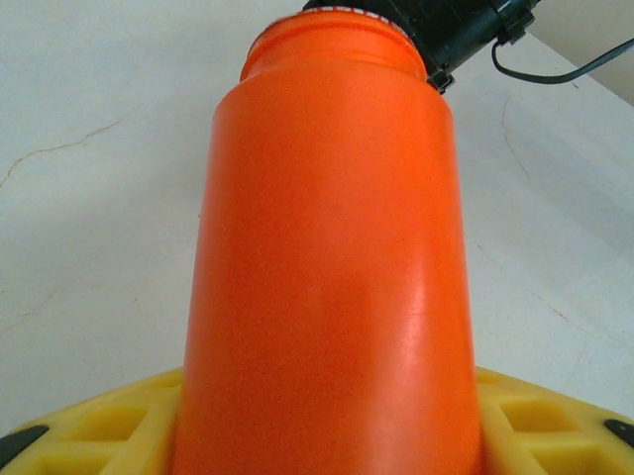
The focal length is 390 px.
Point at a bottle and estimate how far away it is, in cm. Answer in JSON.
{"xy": [327, 278], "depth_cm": 5.7}
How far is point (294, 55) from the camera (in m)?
0.074
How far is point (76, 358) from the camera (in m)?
0.193
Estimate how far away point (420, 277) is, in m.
0.060
